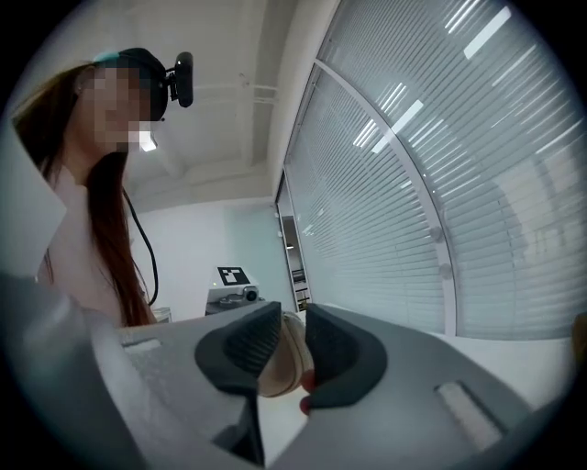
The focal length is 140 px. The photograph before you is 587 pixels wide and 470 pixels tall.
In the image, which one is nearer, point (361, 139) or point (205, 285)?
point (361, 139)

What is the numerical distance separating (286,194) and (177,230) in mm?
1954

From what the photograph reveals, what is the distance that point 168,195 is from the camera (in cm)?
215.8

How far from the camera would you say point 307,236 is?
3.795 feet

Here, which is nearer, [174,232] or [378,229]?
[378,229]

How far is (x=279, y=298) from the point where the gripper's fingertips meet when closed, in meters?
2.135

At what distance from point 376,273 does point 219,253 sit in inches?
83.34

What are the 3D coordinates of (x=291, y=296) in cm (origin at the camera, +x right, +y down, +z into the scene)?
(-5.4, 99.4, 204.4)

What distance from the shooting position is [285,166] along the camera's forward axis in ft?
5.030

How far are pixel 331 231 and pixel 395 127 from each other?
0.598m

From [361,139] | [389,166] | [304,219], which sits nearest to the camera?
[389,166]

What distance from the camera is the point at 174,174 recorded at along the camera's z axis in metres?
2.169

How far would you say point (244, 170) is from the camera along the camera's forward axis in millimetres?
2705

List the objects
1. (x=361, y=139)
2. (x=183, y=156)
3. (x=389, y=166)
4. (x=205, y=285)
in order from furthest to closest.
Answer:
(x=183, y=156), (x=205, y=285), (x=361, y=139), (x=389, y=166)

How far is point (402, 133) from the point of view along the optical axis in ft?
1.006

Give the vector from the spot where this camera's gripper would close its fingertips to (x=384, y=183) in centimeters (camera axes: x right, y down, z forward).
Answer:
(32.5, -22.8, 31.4)

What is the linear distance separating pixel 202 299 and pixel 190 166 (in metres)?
2.719

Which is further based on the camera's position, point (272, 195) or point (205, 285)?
point (272, 195)

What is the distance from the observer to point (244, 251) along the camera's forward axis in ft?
6.845

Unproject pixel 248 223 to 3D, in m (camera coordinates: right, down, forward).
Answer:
(-0.779, -0.152, 2.236)

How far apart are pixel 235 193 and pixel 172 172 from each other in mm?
1411

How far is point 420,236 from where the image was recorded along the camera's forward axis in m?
0.320

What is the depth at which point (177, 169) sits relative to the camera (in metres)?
2.161

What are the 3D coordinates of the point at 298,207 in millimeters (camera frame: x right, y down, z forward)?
(37, -245, 1300)

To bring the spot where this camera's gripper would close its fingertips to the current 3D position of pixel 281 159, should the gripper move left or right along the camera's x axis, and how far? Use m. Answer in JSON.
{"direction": "left", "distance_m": 0.163}

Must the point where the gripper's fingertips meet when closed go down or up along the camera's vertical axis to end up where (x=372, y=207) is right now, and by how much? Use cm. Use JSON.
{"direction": "up", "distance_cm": 15.0}

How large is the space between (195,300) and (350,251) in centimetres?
228.5
